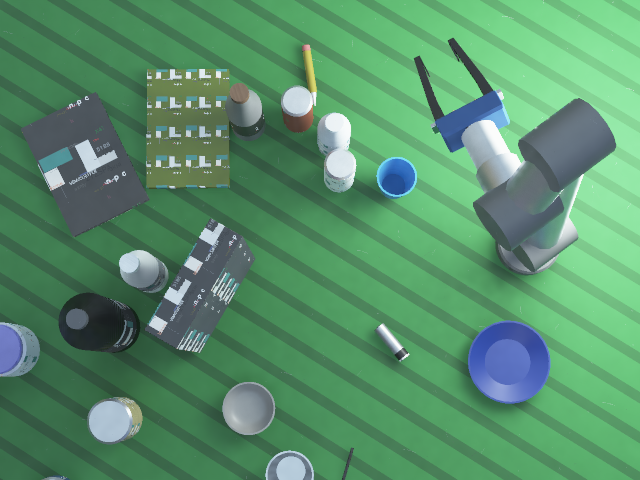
**What's the z-distance of the cup at (396, 177) from the camera? Report lengths in feet. Use a full sentence.**
From the viewpoint of this photo, the cup at (396, 177) is 6.5ft away.

**What's the distance from my viewpoint to the bowl at (248, 408)? Report lengths in feet. Use a full sentence.**
In camera coordinates, the bowl at (248, 408) has a depth of 6.3ft.

**What's the z-distance of the bottle at (333, 133) from the camera? Report lengths in feet. Use a full sentence.**
The depth of the bottle at (333, 133) is 6.0ft.

**What is the depth value of the spot at pixel (254, 58)? Report lengths in feet. Use a full sentence.**
From the lens, the spot at pixel (254, 58) is about 6.6ft away.

**What distance separates the spot at pixel (366, 142) from the camera? Report lengths in feet. Use a full sentence.**
Measured from the camera, the spot at pixel (366, 142) is 6.5ft away.

